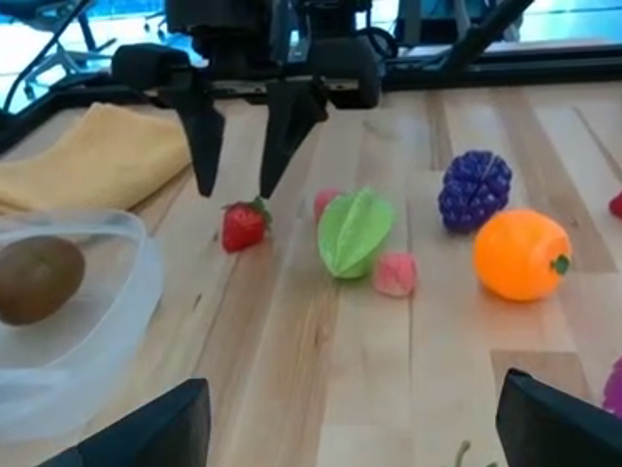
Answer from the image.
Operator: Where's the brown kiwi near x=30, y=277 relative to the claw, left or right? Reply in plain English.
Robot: Going by the photo, left.
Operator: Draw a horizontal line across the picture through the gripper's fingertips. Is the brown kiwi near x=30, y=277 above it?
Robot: Yep.
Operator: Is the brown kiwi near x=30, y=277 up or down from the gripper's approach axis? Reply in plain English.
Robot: It's down.
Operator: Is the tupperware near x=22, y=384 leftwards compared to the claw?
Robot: Yep
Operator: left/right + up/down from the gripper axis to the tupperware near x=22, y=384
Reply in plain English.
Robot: Shift 13.7 cm left and 6.2 cm down.
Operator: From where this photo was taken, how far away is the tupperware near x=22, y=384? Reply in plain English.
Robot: 24.5 cm, roughly.
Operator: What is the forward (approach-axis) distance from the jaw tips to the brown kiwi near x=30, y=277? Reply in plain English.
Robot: Around 20.8 cm forward.
